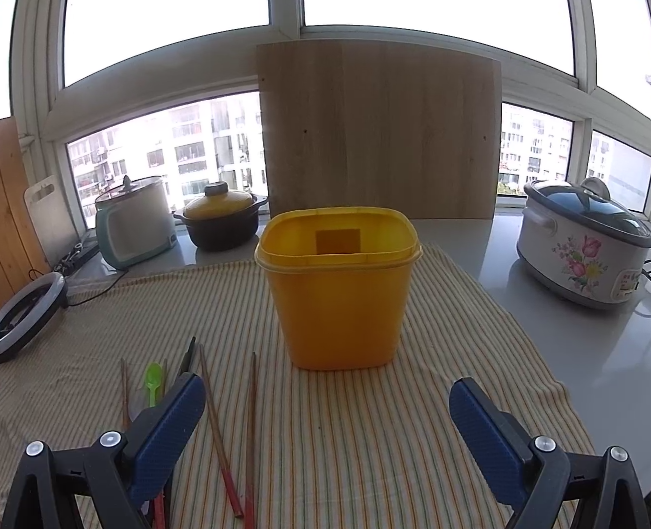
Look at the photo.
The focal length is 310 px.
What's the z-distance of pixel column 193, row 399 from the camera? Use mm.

93 mm

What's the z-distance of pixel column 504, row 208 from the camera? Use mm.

775 mm

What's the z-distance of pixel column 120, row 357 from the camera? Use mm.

330 mm

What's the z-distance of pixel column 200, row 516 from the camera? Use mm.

171 mm

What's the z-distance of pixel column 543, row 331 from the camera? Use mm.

343 mm

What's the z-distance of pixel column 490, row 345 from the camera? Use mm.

328 mm

